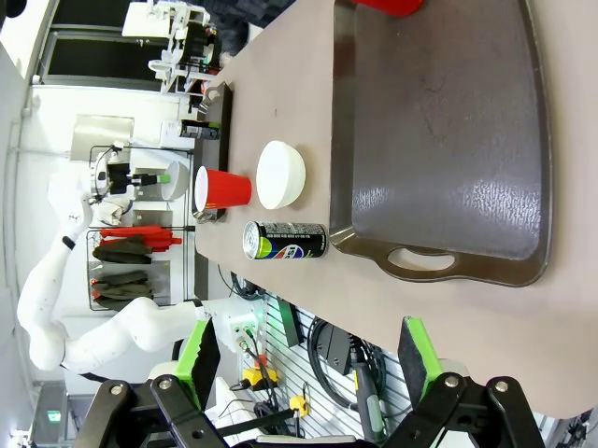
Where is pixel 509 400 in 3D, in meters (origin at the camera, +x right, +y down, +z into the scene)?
(0.061, 0.049, 0.076)

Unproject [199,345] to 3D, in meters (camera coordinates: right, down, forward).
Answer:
(-0.037, 0.042, 0.115)

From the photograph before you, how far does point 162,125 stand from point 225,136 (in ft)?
10.87

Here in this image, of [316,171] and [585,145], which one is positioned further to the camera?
[316,171]

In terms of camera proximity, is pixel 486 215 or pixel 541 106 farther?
pixel 486 215

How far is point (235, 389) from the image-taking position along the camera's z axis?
104.6 centimetres

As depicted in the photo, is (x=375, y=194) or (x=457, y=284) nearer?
(x=457, y=284)

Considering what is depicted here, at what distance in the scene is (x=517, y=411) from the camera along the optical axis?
0.236 ft

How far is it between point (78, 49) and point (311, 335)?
416.9 centimetres

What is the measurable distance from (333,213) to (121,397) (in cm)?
38.3

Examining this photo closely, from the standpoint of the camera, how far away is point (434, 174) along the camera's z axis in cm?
33.3

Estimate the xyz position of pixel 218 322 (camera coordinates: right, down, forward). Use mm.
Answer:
(-252, 281, 999)

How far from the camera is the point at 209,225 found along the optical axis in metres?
1.00

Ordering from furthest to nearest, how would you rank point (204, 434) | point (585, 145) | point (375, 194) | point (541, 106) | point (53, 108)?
point (53, 108), point (375, 194), point (541, 106), point (585, 145), point (204, 434)

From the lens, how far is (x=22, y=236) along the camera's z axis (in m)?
3.00

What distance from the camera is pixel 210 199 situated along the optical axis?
68.1 cm

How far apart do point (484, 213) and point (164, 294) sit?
426.9 cm

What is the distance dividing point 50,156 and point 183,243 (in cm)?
197.2

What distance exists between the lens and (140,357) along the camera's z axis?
374.5 cm

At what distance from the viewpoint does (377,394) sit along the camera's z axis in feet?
1.90

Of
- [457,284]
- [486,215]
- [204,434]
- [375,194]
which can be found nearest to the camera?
[204,434]

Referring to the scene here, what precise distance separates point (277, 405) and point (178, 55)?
2.63 m

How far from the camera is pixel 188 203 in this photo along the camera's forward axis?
156.40 inches
